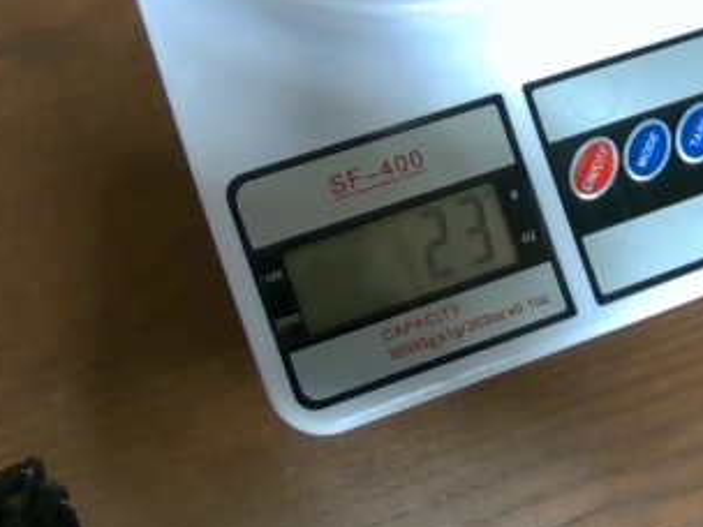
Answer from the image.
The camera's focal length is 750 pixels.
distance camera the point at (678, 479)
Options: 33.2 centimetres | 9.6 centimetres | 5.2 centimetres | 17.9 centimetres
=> 17.9 centimetres
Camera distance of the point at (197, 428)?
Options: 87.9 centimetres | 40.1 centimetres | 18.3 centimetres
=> 18.3 centimetres
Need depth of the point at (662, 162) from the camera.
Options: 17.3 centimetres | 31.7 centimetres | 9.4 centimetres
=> 17.3 centimetres
